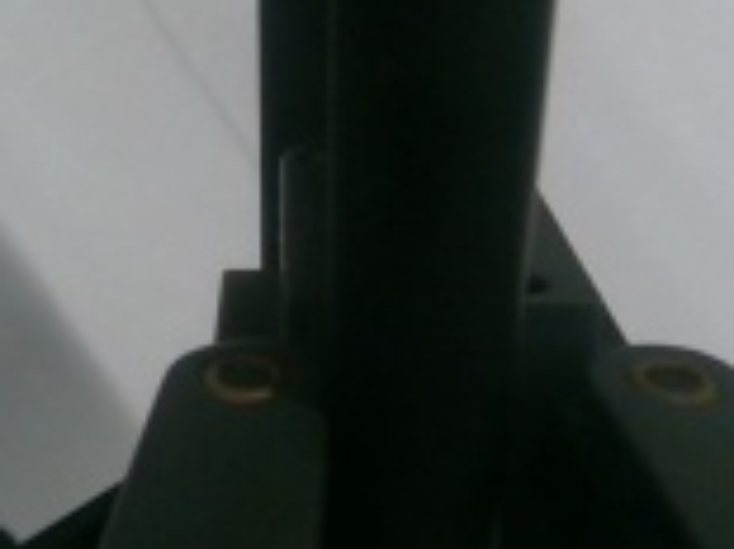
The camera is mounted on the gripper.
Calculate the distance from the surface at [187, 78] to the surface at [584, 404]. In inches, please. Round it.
Approx. 6 in
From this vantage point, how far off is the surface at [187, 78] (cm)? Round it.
Approx. 22 cm
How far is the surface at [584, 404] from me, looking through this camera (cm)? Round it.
Approx. 8 cm
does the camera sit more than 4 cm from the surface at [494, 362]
Yes
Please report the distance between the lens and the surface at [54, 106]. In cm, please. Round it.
Approx. 20 cm
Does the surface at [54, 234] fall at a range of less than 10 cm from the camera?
No
